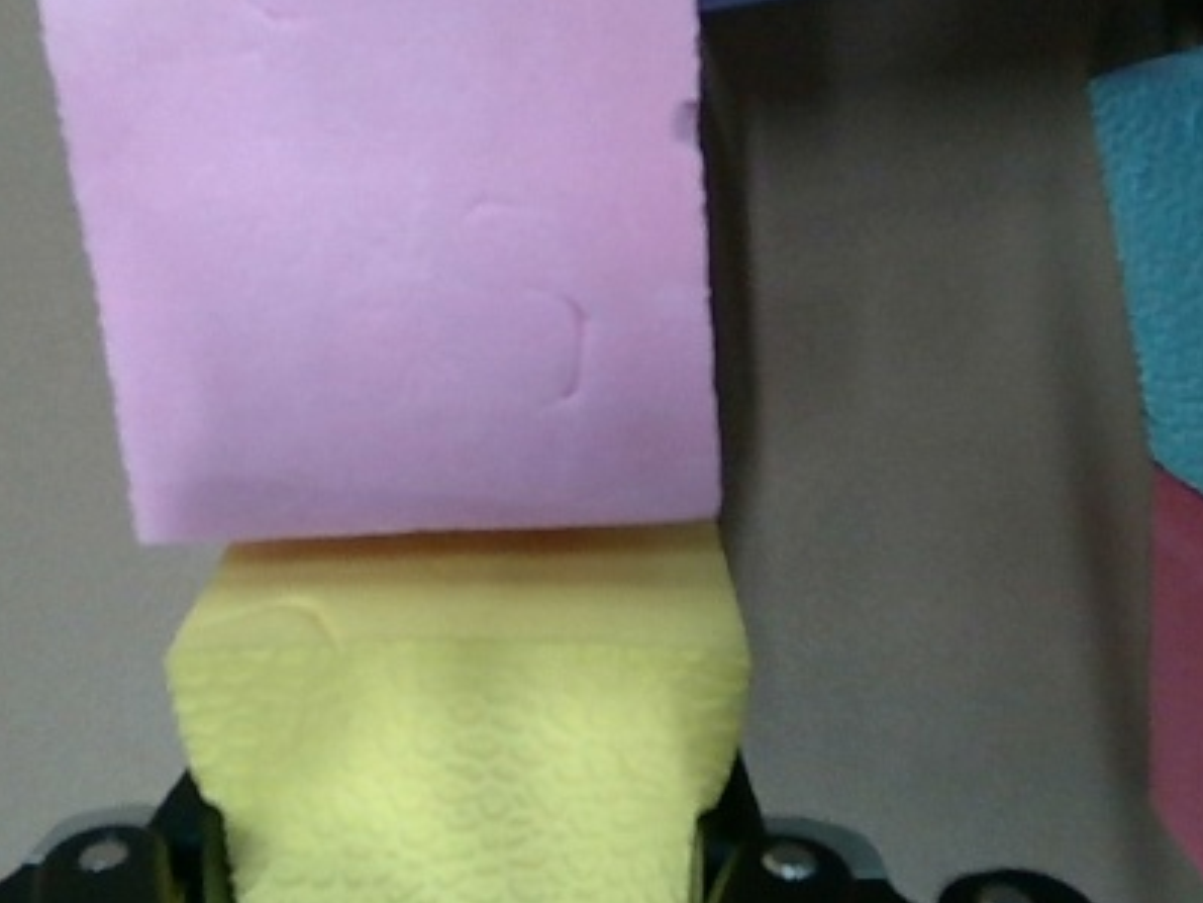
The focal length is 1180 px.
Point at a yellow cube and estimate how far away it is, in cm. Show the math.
Location: (456, 819)
Opposite edges: (219, 812), (719, 791)
Size in pixels = sqrt((719 - 219)^2 + (812 - 791)^2) = 500 px
Actual size: about 5.2 cm
Distance from the camera = focal length * actual size / size in pixels = 1180 * 5.2 / 500 = 12.3 cm
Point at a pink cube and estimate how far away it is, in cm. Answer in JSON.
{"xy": [389, 234], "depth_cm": 11.5}
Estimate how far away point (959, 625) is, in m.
0.186
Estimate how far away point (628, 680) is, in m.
0.116
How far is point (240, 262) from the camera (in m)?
0.116
